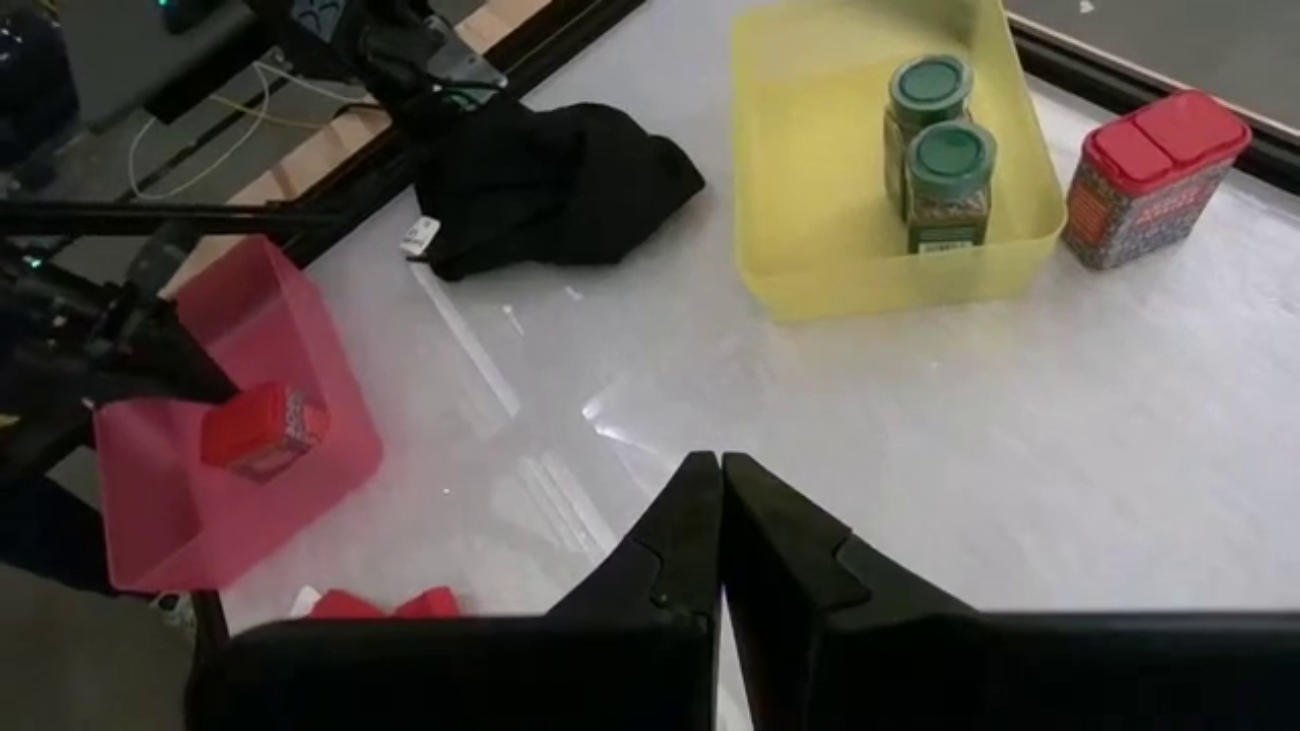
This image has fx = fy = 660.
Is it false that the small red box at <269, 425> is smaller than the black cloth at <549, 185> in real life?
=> no
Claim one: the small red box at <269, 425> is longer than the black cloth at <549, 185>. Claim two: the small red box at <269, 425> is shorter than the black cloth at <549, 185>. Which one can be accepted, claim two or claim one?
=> claim two
